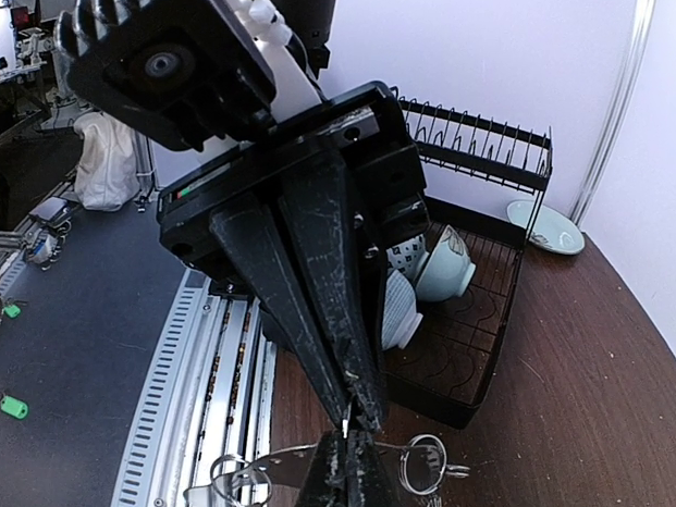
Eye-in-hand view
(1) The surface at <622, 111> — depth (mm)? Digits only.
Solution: 618
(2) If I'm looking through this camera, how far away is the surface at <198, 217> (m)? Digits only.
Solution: 0.118
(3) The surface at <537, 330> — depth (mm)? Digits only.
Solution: 511
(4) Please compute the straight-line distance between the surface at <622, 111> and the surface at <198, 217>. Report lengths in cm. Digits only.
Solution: 90.3
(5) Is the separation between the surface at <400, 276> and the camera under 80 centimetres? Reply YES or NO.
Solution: YES
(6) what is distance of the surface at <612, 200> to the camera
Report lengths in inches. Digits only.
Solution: 26.6
